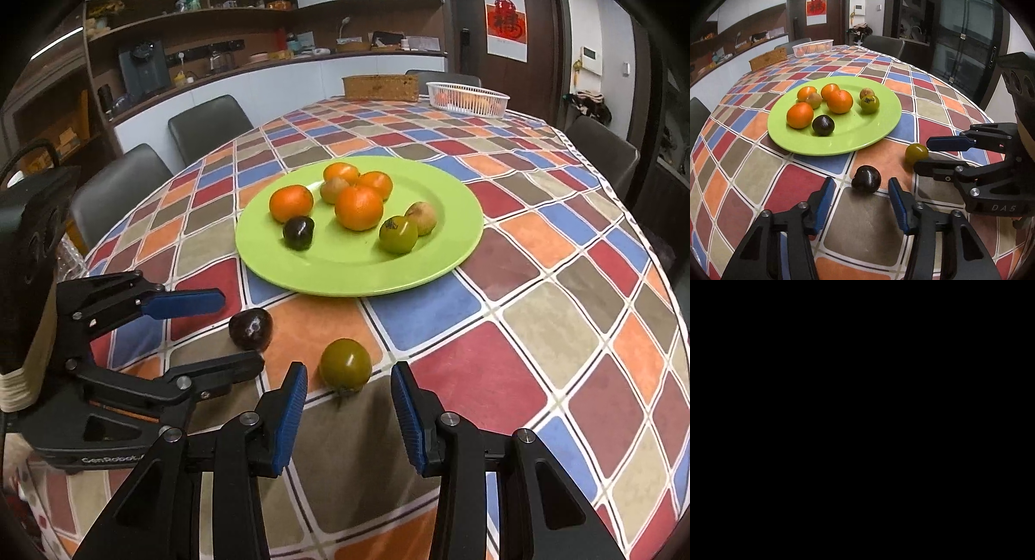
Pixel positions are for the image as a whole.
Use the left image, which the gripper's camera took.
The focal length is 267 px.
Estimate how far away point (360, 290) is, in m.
0.155
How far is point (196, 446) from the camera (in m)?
0.066
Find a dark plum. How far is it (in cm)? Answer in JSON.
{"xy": [250, 328], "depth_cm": 14.7}
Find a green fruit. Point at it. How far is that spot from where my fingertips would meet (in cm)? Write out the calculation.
Where the fingertips would meet: pixel (351, 370), depth ≈ 12.9 cm
Green fruit: pixel (345, 364), depth ≈ 12.3 cm
Ahead = object depth - fingertip depth = 12.3 - 12.9 = -0.6 cm
Right of the fingertips ≈ -0.3 cm
Down from the fingertips ≈ -0.4 cm
Straight-line distance = sqrt(ahead^2 + right^2 + down^2) = sqrt((-0.6)^2 + (-0.3)^2 + (-0.4)^2) = 0.8 cm
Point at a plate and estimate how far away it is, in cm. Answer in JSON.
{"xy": [448, 254], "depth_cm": 17.1}
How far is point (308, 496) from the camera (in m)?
0.102
